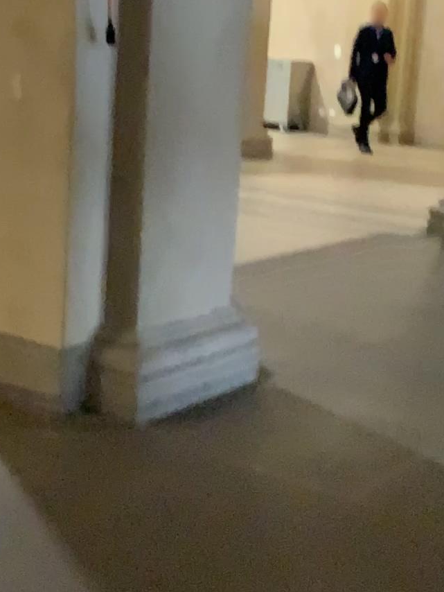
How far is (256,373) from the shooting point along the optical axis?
4200 mm

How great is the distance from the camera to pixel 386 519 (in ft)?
9.86

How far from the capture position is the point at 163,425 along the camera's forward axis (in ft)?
12.0

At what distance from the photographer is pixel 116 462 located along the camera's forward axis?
331 centimetres

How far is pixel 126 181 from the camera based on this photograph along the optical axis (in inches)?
142

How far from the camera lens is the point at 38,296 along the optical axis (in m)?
3.63

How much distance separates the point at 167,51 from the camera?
11.9 ft

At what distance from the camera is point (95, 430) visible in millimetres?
3559
